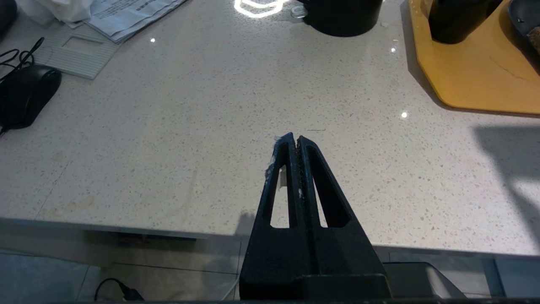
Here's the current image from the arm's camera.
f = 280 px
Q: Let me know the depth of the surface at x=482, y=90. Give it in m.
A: 0.403 metres.
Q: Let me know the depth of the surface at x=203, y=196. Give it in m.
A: 0.341 metres.
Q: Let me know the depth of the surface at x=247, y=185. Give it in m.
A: 0.345 metres.
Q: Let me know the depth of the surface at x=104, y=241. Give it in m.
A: 1.097 metres.
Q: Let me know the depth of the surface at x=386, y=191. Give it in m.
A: 0.334 metres.
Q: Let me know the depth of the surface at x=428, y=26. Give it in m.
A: 0.440 metres.
